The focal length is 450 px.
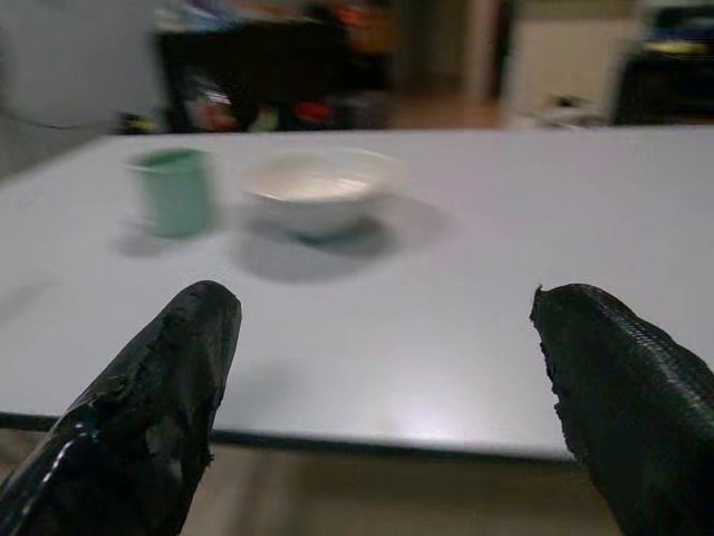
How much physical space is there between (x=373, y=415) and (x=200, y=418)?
0.664 feet

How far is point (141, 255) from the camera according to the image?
0.459 m

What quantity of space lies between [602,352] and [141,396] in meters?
0.073

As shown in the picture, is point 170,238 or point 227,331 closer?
point 227,331

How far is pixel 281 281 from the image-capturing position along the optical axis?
15.69 inches

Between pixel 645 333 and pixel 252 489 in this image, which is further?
pixel 252 489

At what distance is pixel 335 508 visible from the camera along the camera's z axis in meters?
0.867

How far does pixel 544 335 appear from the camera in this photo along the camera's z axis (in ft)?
0.326

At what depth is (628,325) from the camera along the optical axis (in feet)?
0.249

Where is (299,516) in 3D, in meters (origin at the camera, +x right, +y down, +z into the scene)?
(-0.106, 0.481, 0.861)

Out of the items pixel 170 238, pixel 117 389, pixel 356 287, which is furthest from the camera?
pixel 170 238

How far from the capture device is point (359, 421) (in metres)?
0.263

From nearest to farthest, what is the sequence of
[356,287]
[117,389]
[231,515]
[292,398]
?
[117,389] → [292,398] → [356,287] → [231,515]

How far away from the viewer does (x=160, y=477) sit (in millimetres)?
65

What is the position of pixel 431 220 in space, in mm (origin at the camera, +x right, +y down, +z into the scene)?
(80, -46, 479)

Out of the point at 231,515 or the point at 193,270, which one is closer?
the point at 193,270

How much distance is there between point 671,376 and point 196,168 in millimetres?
466

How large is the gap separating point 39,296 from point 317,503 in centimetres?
67.8

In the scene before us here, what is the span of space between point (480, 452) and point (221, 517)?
812 mm

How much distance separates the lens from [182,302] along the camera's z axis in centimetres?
8.1

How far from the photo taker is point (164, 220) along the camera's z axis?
46.0cm

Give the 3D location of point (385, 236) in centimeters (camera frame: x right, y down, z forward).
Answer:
(3.1, -2.8, 45.7)
